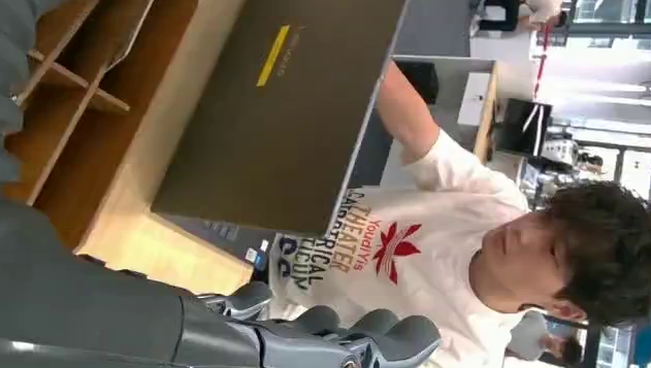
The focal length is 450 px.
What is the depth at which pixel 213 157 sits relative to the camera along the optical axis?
439mm

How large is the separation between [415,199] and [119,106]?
68.2 centimetres

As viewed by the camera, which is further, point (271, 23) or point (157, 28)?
point (271, 23)

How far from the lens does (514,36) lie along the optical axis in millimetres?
3755

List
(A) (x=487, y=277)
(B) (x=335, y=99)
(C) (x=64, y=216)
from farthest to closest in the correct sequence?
(A) (x=487, y=277), (B) (x=335, y=99), (C) (x=64, y=216)

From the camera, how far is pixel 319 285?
2.887ft

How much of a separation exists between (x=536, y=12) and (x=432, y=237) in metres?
3.567

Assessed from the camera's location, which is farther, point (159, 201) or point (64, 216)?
point (159, 201)

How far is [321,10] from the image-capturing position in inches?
18.02

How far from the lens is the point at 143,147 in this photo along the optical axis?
435mm

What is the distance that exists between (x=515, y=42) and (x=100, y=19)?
3.987 meters

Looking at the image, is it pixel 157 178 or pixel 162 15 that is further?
pixel 157 178

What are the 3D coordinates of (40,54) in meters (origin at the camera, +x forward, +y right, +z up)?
(0.263, -0.168, 0.077)

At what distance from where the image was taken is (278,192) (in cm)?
36.4

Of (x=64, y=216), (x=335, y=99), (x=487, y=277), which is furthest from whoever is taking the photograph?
(x=487, y=277)

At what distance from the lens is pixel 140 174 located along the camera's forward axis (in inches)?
17.23

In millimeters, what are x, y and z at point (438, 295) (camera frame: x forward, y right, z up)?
(801, 205, -202)

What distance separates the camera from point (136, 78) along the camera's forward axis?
31.3cm

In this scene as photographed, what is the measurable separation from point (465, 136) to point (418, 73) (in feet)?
1.762

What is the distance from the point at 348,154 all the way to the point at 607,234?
0.497 metres

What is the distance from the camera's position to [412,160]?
33.57 inches

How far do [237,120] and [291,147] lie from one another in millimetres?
93

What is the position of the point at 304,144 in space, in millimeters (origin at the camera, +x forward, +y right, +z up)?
(375, -17, 32)
